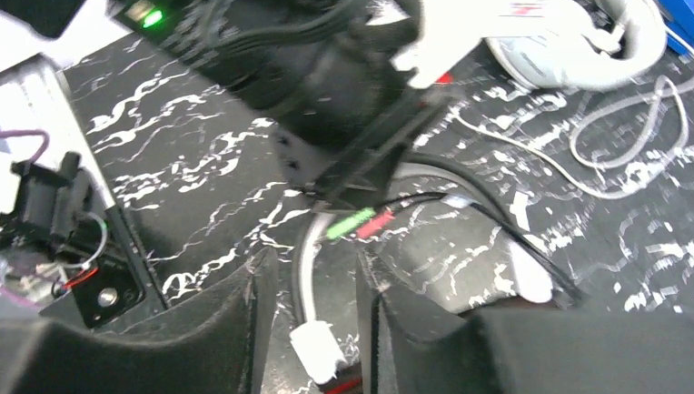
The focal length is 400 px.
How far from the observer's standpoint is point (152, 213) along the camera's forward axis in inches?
18.35

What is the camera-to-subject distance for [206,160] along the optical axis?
0.49 meters

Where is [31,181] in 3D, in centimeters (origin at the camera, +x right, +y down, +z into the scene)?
(-27.7, -1.4, 33.4)

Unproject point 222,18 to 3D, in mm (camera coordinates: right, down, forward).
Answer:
(-43, -61, 136)

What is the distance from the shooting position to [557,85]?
47.8 centimetres

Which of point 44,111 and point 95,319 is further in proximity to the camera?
point 44,111

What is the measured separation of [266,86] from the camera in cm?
16.2

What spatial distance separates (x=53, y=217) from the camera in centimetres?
34.7

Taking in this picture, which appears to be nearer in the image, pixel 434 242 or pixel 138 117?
pixel 434 242

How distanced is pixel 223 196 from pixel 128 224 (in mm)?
119

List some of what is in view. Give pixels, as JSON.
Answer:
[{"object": "grey cable", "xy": [621, 142]}]

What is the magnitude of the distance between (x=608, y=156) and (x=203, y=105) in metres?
0.51

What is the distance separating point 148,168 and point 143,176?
0.037 ft

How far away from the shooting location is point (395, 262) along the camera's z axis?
435mm

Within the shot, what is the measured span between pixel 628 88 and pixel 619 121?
51 mm

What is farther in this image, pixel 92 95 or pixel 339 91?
pixel 92 95

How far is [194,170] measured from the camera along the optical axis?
48.5 centimetres

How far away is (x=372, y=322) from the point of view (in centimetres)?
9.1
